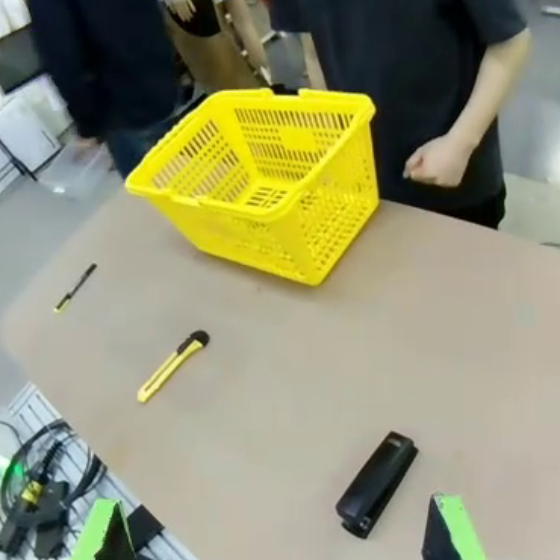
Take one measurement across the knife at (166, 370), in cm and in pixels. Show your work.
True size: about 14.6 cm
Edges: (138, 399), (205, 332)
Size in the image = sqrt((205 - 138)^2 + (399 - 332)^2) = 95 px
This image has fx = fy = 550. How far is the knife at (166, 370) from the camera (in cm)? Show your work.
Depth = focal length * true size / size in the image = 550 * 14.6 / 95 = 84.5 cm
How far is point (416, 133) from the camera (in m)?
0.952
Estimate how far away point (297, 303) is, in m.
0.805
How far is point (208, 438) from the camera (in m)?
0.733
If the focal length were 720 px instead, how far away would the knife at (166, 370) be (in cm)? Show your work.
Depth = focal length * true size / size in the image = 720 * 14.6 / 95 = 110.7 cm
